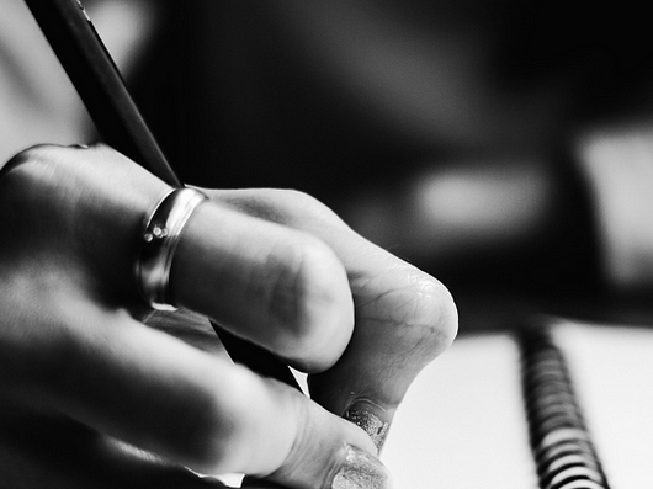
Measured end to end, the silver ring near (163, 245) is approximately 2 centimetres.
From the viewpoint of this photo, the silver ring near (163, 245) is 28 centimetres away.
